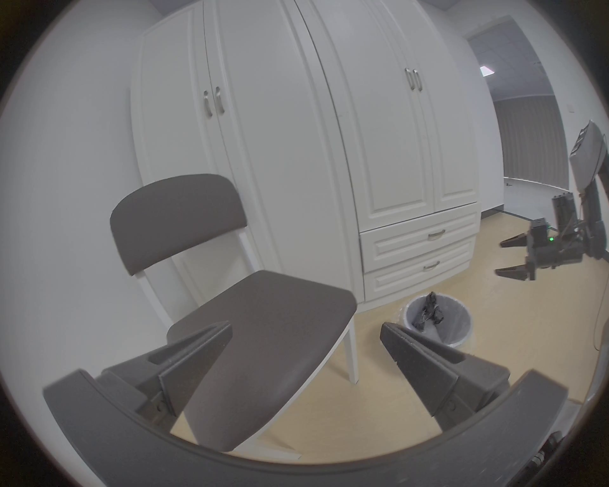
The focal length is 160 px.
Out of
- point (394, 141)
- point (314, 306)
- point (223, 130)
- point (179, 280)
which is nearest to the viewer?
point (314, 306)

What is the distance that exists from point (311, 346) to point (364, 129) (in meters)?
0.665

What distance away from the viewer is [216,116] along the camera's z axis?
436 mm

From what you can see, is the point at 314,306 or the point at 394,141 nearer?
the point at 314,306

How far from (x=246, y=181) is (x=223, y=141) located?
16.7cm

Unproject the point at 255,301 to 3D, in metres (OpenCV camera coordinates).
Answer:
(-0.120, 0.144, 0.387)

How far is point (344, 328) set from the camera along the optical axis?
0.918 feet

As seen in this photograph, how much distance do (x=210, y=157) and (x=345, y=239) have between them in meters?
0.584

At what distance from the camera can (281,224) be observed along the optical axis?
0.594 meters

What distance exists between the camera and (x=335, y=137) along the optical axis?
503mm

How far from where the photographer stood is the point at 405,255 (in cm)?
67.6

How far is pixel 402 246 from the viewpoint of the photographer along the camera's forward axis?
65.9 centimetres

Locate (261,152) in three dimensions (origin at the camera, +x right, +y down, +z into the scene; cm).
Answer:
(-14.4, -30.9, 50.2)

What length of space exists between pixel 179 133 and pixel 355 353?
936 mm

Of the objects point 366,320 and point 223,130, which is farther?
point 366,320

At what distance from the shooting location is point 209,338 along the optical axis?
0.227ft

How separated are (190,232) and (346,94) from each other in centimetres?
68.3

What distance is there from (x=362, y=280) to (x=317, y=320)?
0.485 m

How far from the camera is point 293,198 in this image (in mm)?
566

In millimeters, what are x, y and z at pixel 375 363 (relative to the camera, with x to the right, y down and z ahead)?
(279, 471, 526)

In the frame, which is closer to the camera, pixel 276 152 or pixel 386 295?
pixel 276 152

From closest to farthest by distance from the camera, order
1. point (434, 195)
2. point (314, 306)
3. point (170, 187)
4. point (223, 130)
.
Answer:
point (314, 306) < point (170, 187) < point (223, 130) < point (434, 195)

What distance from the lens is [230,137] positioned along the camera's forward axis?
1.546 ft
